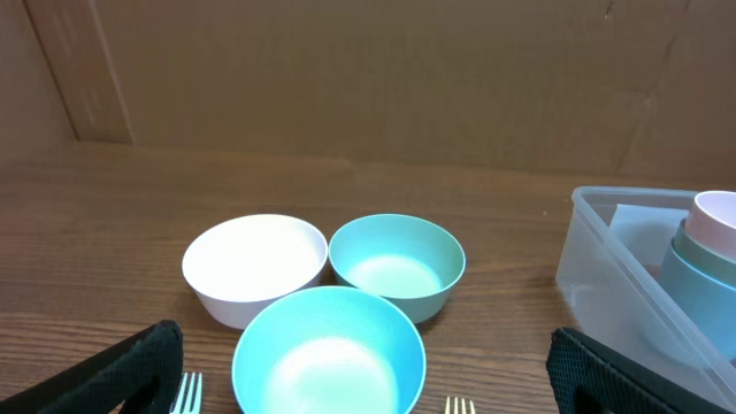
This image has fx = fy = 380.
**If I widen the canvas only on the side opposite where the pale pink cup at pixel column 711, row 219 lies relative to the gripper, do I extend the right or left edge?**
left

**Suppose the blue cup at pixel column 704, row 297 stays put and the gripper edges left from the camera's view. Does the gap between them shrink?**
no

